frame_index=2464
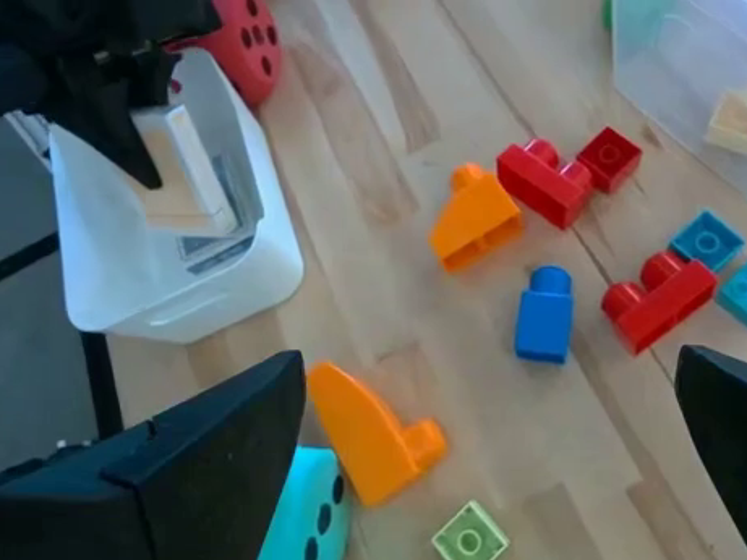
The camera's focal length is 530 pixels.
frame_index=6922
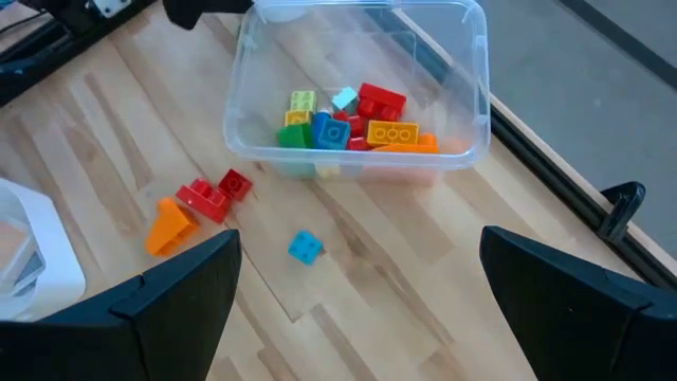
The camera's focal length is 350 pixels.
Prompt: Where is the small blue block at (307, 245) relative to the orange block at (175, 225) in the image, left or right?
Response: Right

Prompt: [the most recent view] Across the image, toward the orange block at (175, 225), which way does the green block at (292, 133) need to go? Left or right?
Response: Left

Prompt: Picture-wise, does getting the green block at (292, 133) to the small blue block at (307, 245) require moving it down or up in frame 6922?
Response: Down

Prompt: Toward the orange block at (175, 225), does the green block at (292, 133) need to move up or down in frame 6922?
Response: Down

